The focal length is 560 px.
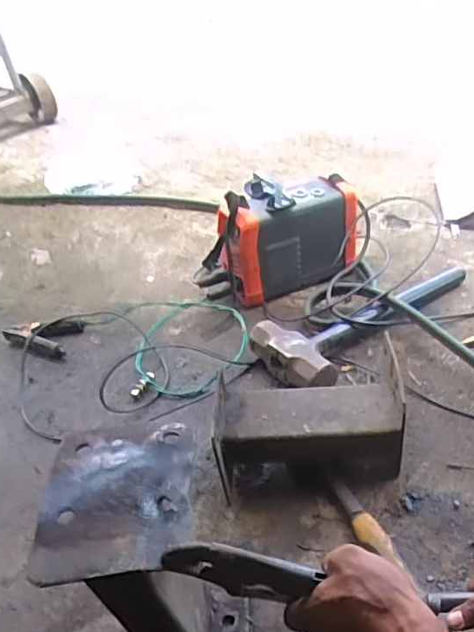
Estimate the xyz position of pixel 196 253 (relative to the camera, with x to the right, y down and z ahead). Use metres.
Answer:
(-0.073, -0.106, 1.267)

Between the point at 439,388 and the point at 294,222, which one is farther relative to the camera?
the point at 294,222

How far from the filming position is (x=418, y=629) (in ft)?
1.02

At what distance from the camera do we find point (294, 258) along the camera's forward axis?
3.468 feet

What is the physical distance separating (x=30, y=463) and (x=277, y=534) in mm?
383

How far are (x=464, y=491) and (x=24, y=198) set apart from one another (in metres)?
1.20

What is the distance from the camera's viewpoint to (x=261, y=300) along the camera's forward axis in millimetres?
1081

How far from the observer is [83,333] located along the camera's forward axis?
1.05 metres

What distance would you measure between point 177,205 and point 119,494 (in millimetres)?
1015

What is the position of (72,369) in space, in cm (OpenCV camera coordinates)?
(-26.5, 10.3, 99.1)

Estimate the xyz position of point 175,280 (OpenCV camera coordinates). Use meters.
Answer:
(-0.112, -0.050, 1.202)

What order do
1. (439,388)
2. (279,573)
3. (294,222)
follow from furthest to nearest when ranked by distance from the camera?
(294,222) → (439,388) → (279,573)

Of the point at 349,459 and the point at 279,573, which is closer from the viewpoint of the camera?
the point at 279,573

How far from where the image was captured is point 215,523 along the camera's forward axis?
707 millimetres

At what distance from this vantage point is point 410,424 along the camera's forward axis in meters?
0.79

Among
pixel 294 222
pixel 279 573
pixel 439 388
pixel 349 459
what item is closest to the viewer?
pixel 279 573

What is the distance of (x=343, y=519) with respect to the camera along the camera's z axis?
666 millimetres

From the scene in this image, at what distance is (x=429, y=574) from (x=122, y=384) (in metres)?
0.57

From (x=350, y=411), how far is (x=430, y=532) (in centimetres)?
18.2

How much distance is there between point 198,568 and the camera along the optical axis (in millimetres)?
409

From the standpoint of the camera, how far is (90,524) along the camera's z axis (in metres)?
0.45

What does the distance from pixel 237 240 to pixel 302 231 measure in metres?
0.11
